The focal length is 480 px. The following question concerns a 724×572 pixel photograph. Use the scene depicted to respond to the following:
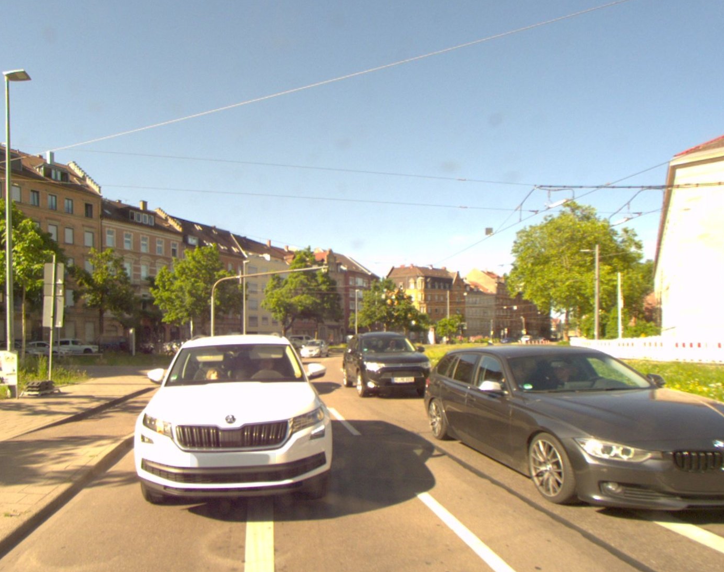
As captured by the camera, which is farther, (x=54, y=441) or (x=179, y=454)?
(x=54, y=441)

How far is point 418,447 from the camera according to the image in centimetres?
735

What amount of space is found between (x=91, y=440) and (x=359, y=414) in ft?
18.1

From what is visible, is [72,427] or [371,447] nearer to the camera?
[371,447]

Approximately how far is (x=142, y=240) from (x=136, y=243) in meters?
1.06

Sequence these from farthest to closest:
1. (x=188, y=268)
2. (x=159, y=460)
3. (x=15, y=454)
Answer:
(x=188, y=268)
(x=15, y=454)
(x=159, y=460)

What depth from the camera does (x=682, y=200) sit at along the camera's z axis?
3688 centimetres

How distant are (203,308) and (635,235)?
50378mm

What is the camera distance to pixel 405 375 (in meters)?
11.7

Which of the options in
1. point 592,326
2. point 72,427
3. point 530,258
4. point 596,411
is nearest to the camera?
point 596,411

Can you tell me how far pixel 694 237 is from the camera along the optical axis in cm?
3635

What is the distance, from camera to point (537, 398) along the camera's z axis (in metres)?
6.67

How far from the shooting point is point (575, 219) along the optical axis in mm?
63017

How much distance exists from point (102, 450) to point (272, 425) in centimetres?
407

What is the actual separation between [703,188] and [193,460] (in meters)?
40.1

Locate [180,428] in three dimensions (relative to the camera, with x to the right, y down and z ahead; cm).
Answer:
(-155, 120, 375)

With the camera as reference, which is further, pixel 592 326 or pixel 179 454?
pixel 592 326

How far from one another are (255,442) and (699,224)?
1540 inches

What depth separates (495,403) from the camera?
5.55 meters

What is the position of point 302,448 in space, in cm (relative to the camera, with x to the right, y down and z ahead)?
(-54, 142, 406)

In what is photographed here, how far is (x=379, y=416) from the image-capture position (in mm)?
10090

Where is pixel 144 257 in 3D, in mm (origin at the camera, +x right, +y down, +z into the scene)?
(-27739, -3913, 57277)

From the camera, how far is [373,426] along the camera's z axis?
903cm
